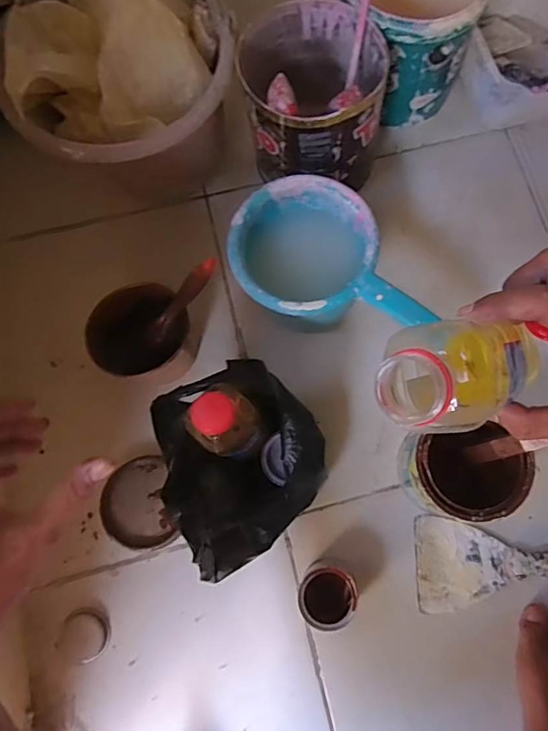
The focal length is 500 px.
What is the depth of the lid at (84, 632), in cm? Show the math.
Endpoints: (84, 607), (84, 665)
Real span ≈ 5.9 cm
Apparent span = 665 - 607 = 58 px
Depth = focal length · real span / apparent span = 500 · 5.9 / 58 = 50.9 cm
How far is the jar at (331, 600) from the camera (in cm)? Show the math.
Endpoints: (327, 561), (327, 632)
Real span ≈ 6.9 cm
Apparent span = 632 - 561 = 71 px
Depth = focal length · real span / apparent span = 500 · 6.9 / 71 = 48.6 cm
